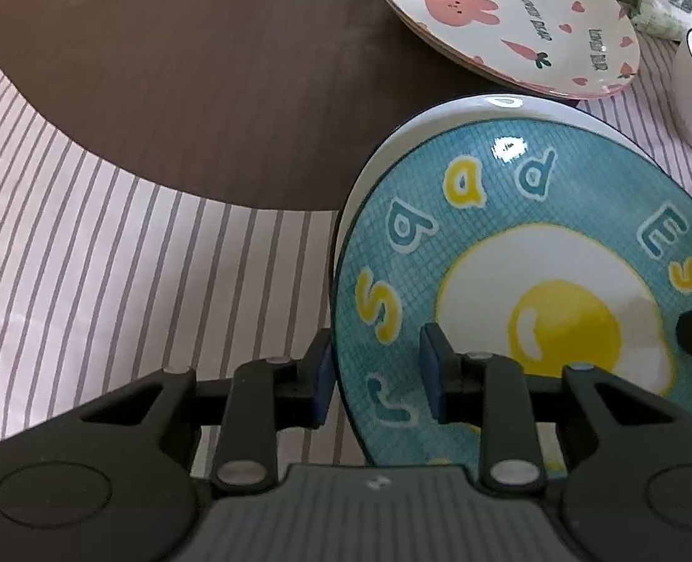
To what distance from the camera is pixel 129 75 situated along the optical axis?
0.771 feet

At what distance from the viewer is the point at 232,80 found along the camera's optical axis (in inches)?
9.43

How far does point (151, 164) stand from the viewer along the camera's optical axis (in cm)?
21.7

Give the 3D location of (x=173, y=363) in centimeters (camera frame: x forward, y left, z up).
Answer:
(18.7, 7.3, -3.6)

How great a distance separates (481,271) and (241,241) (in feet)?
0.351

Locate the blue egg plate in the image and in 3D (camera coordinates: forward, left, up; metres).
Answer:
(545, 269), at (0.192, -0.087, 0.004)

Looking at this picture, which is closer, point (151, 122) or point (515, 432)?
point (515, 432)

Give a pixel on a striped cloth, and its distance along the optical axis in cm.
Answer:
(58, 193), 20.7 cm

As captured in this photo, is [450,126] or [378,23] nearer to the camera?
[450,126]

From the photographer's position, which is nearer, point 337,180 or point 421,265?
point 421,265

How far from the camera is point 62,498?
0.176 ft

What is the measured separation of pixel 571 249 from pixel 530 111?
68 mm

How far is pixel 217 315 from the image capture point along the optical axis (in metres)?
0.196

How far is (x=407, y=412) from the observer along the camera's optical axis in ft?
0.491

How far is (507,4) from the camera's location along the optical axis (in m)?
0.283

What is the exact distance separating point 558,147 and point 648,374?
115 millimetres

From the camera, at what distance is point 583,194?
200mm

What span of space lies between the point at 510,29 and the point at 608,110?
3.48 inches

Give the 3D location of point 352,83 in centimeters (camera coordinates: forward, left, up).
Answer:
(24.6, -0.3, 11.1)
